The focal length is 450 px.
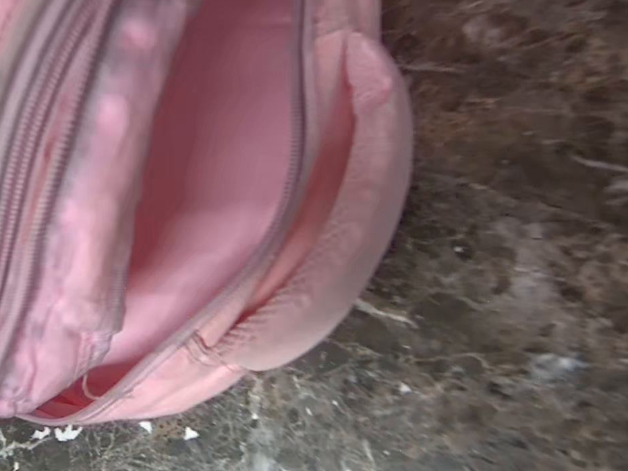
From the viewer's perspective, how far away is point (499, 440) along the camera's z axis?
0.20m

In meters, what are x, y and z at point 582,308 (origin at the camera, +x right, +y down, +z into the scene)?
(0.101, 0.027, 0.205)

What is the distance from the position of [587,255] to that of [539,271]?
17mm

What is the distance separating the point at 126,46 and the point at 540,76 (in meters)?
0.17

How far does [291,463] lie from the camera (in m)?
0.22

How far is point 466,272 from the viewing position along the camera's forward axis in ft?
0.71

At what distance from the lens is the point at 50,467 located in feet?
0.81

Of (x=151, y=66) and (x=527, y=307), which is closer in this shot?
(x=151, y=66)

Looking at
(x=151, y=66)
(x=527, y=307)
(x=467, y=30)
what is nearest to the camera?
(x=151, y=66)

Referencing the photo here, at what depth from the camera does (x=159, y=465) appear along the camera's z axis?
0.761 ft

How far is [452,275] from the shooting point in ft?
0.71

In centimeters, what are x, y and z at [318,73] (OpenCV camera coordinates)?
(0.0, -5.7, 18.0)

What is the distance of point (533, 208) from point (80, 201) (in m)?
0.18

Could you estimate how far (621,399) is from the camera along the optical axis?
0.20 metres

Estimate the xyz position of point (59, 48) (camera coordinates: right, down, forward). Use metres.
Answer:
(-0.073, -0.050, 0.119)

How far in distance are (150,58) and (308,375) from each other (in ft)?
0.50

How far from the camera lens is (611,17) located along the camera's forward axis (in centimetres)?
21.9

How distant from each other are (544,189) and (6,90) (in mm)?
206

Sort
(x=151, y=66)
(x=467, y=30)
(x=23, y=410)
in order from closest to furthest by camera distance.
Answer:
(x=151, y=66) < (x=23, y=410) < (x=467, y=30)

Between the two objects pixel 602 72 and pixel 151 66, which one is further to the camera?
pixel 602 72

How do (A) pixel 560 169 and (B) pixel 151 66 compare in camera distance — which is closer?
(B) pixel 151 66

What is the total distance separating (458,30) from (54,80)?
182mm

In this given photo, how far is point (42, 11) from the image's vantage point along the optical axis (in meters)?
0.12
